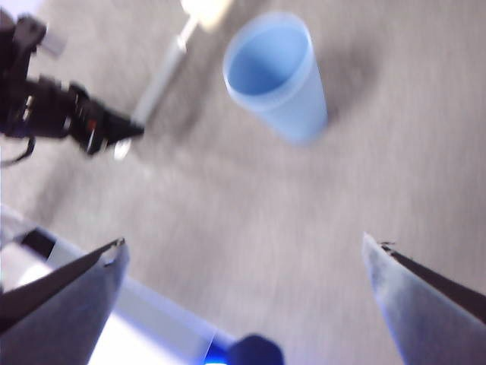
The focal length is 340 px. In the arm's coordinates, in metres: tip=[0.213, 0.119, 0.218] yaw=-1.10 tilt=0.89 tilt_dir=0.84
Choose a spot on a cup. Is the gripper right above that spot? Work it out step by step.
Cup: at (270, 70)
Going straight down, the gripper lands at: (341, 304)
Error right in the image ~ -0.037 m
Error up in the image ~ 0.223 m
Image right, in the arm's axes = (cos(yaw), sin(yaw)) = (cos(-1.10), sin(-1.10)) = (0.454, -0.891)
Image up, in the arm's axes = (-sin(yaw), cos(yaw)) = (0.891, 0.454)
Move = error right * image right + error up * image up = -0.037 * (0.454, -0.891) + 0.223 * (0.891, 0.454) = (0.182, 0.134) m
Target = tip + move = (0.213, 0.119) + (0.182, 0.134) = (0.395, 0.253) m
Length of the move = sqrt(0.182**2 + 0.134**2) = 0.226 m
Lined up (within 0.02 m)? 0.226 >= 0.02, so no
